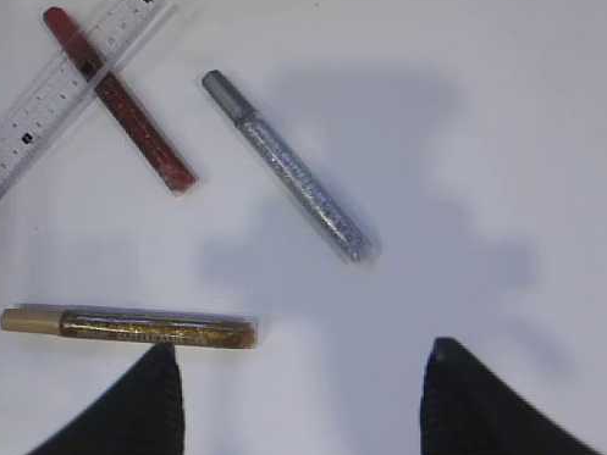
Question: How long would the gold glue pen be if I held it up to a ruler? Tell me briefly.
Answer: Estimated 13.1 cm.

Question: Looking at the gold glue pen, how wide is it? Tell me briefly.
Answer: Roughly 1.7 cm.

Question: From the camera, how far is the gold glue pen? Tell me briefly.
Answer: Roughly 30.0 cm.

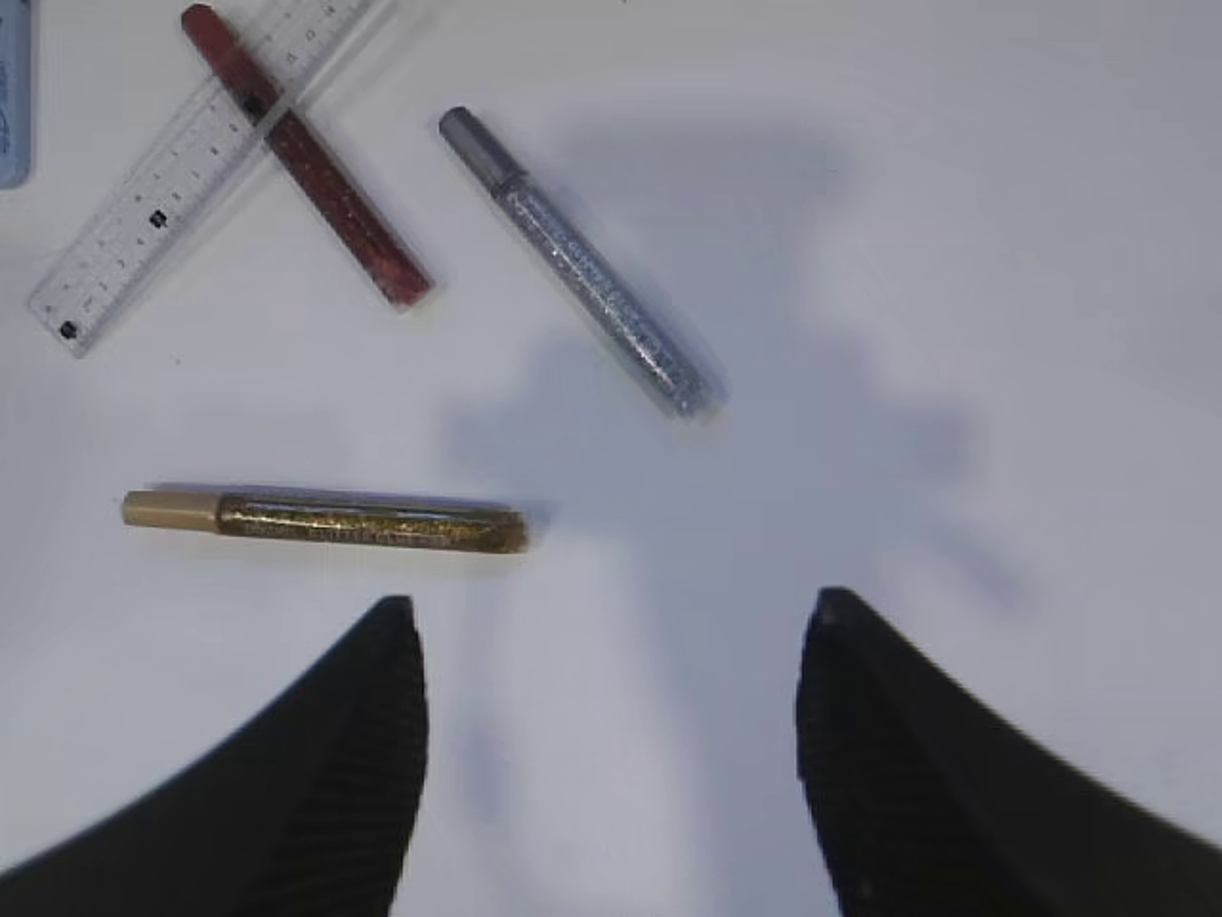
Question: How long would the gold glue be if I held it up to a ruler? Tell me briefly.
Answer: Estimated 13.1 cm.

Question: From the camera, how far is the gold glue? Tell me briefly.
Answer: Roughly 29.6 cm.

